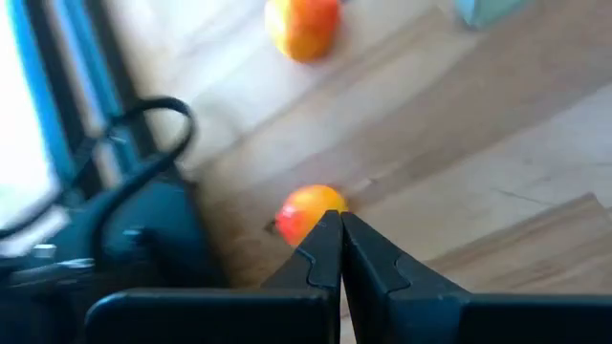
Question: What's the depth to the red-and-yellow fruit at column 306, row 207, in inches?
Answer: 5.5in

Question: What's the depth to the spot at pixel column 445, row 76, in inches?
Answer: 5.4in

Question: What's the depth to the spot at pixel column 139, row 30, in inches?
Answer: 8.2in

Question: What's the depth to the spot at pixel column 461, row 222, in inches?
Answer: 5.2in

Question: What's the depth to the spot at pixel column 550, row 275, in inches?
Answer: 4.7in

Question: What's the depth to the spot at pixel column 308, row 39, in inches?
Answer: 5.6in

